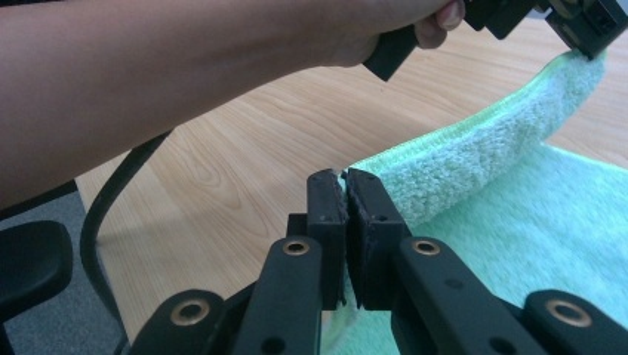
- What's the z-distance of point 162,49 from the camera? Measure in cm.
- 13.3 cm
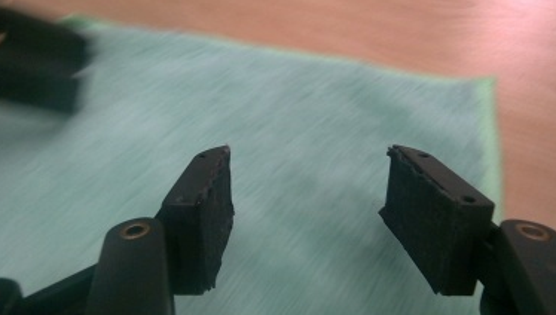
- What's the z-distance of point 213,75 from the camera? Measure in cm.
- 17.0 cm
